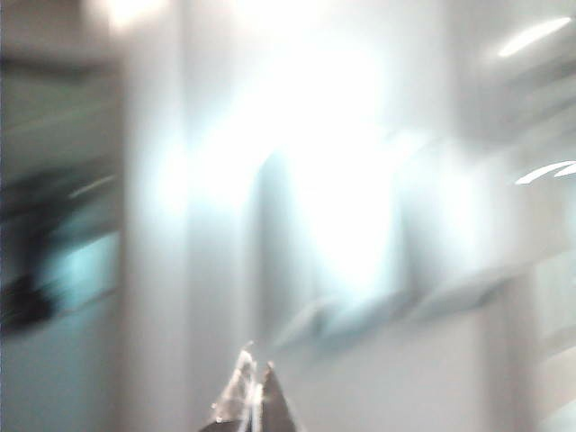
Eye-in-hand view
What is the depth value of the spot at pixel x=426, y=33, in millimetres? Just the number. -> 288
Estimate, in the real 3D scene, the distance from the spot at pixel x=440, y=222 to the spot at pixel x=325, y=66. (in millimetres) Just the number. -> 119
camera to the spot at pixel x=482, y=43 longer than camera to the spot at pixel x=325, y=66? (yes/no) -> yes
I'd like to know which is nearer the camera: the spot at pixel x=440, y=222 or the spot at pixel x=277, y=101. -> spot at pixel x=277, y=101
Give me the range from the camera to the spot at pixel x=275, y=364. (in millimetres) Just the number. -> 193
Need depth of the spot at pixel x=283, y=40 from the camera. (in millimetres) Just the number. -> 214
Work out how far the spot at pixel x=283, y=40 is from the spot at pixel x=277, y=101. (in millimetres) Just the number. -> 34
